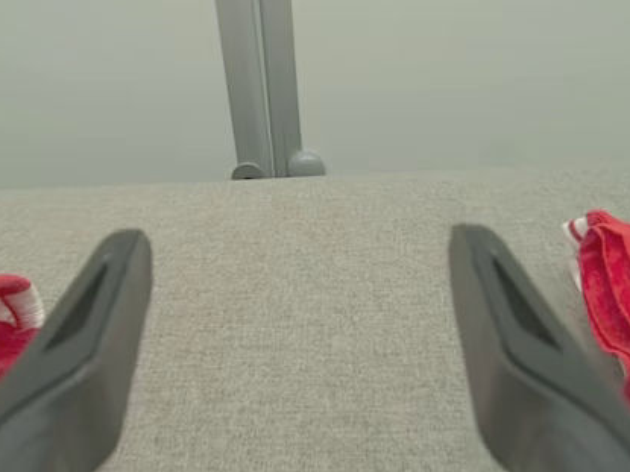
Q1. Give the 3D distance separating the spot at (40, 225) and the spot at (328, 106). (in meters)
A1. Approx. 0.407 meters.

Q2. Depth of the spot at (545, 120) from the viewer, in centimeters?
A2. Approx. 77.8 centimeters.

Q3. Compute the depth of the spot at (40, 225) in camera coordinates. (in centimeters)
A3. Approx. 43.5 centimeters.

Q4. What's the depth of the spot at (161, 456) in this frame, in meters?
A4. Approx. 0.275 meters.

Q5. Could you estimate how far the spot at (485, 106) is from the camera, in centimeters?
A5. Approx. 77.3 centimeters.

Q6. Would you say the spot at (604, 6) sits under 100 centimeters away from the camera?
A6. Yes.

